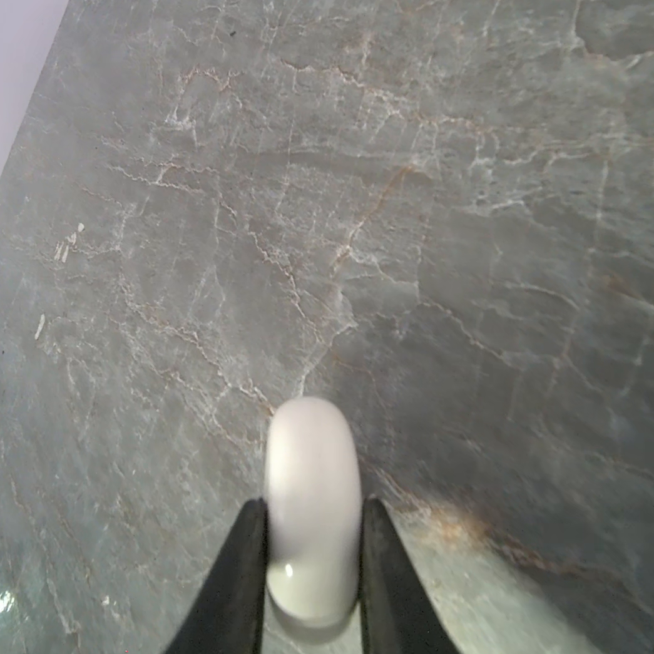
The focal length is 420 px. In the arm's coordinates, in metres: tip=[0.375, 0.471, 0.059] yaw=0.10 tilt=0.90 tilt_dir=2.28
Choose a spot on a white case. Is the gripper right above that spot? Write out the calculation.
White case: at (310, 462)
Spot straight below the gripper: (387, 487)
Gap right in the image ≈ 0.005 m (measured parallel to the ground, though from here the point appears left of the landing spot)
Gap up in the image ≈ 0.014 m
Image right, in the arm's axes = (cos(yaw), sin(yaw)) = (cos(0.10), sin(0.10)) = (0.995, 0.100)
Image up, in the arm's axes = (-sin(yaw), cos(yaw)) = (-0.100, 0.995)
Move = gap right × image right + gap up × image up = 0.005 × (0.995, 0.100) + 0.014 × (-0.100, 0.995) = (0.004, 0.014) m
New position = tip + move = (0.375, 0.471) + (0.004, 0.014) = (0.379, 0.485) m
Distance to move = √(0.004² + 0.014²) = 0.015 m
Lined up (within 0.02 m)? 0.015 < 0.02, so yes
